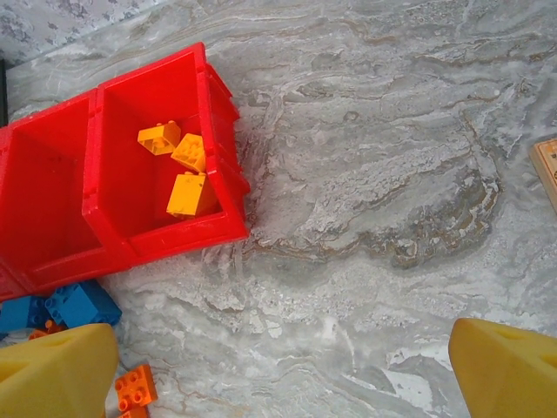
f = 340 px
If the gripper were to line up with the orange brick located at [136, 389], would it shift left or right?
left
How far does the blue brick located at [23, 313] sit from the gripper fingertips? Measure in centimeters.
35.9 cm
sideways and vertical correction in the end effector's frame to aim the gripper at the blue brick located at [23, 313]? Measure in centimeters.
25.5 cm left, then 16.4 cm down
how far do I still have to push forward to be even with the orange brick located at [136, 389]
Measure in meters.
0.129 m
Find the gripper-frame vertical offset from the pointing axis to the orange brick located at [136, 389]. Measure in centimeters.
19.5 cm down
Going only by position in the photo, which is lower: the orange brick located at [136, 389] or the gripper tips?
the orange brick located at [136, 389]
